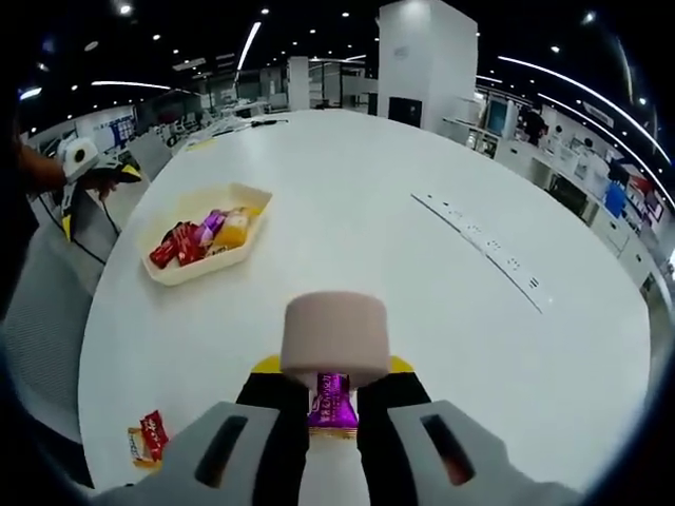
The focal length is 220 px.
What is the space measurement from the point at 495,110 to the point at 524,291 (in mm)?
2344

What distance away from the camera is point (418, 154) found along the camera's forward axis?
57.7 centimetres

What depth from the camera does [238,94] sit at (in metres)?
4.739

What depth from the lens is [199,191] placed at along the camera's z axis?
329 millimetres

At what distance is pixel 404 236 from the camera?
0.929 feet

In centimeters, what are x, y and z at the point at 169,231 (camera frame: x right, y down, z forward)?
(-24.9, -3.7, 26.7)

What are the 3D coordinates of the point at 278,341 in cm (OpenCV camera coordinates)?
(-4.8, 7.3, 17.8)

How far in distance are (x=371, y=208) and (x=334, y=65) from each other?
6.772 meters

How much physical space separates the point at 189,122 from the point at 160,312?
7.295 meters

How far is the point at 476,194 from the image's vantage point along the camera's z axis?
397mm

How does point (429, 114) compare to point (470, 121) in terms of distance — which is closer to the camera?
point (470, 121)

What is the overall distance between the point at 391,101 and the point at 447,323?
2.888 metres

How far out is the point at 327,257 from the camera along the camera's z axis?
0.833 feet

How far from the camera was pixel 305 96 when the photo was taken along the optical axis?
5140 mm

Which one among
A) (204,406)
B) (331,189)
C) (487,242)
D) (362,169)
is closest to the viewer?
(204,406)

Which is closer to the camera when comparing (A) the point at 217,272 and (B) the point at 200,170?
(A) the point at 217,272

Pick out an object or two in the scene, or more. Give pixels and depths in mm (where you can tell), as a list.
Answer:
- small purple foil snack packet (330, 403)
- long flat socket strip (480, 245): 273 mm
- large white oval tabletop (422, 274): 233 mm

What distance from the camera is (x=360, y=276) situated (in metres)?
0.233
